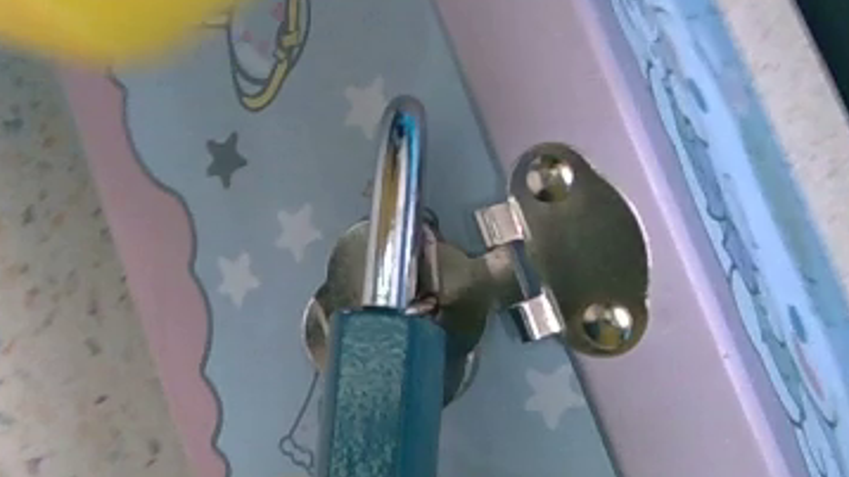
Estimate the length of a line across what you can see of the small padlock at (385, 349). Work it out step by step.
Physical span ≈ 1.1 cm
Edges: (330, 345), (445, 355)
Span in the image = √((445 - 330)² + (355 - 345)²) = 115 px
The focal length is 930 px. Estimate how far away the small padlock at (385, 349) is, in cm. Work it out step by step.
Distance = focal length × physical span / span in the image = 930 × 1.1 / 115 = 8.9 cm
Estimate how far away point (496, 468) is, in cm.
10.4
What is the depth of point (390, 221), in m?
0.089
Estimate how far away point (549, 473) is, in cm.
10.1
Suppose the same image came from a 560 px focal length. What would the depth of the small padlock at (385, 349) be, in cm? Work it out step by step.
Distance = focal length × physical span / span in the image = 560 × 1.1 / 115 = 5.4 cm
